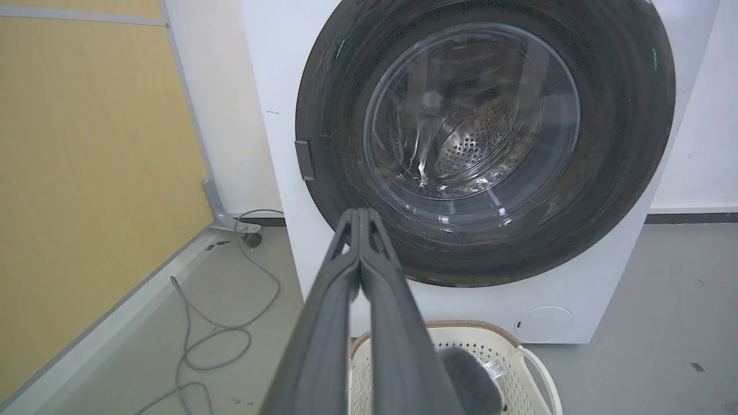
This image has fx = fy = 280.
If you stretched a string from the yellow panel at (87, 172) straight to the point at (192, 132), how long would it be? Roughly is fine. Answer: 37cm
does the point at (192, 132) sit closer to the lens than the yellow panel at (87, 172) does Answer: no
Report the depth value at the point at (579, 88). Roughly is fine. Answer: 36cm
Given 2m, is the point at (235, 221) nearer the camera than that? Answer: yes
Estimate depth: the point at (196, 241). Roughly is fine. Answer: 104cm
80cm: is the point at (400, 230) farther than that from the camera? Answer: no
